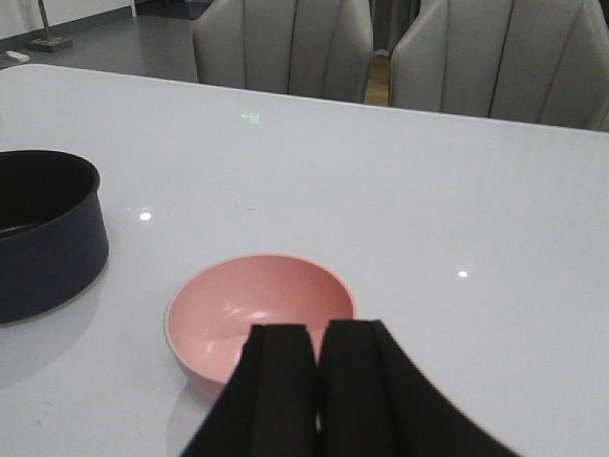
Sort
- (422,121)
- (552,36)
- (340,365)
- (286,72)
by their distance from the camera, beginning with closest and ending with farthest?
(340,365), (422,121), (552,36), (286,72)

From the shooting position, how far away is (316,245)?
52.8 cm

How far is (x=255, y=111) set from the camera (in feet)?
2.793

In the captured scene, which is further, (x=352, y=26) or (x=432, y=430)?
(x=352, y=26)

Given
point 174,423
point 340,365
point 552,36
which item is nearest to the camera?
point 340,365

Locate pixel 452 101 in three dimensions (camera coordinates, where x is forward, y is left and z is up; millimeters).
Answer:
(1183, -339, 292)

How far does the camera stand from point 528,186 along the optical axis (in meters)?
0.643

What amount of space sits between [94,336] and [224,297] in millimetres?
111

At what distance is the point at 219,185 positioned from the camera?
2.081 feet

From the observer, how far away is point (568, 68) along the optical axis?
3.434 ft

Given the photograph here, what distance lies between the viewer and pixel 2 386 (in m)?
0.375

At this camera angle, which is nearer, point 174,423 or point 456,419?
point 456,419

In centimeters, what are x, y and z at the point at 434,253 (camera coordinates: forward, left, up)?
(52.1, -13.1, -2.5)

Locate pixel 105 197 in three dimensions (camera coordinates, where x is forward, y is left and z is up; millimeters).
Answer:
(604, 232, 36)

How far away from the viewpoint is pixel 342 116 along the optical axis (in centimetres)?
83.4

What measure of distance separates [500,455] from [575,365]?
38.5 centimetres

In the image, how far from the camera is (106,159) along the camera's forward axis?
0.690 metres

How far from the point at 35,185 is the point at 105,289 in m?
0.153

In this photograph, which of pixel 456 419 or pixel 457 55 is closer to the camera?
pixel 456 419

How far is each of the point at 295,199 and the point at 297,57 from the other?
0.807 metres

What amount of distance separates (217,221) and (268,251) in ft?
0.263

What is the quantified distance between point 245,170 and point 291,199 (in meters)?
0.098

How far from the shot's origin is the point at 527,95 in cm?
111.9
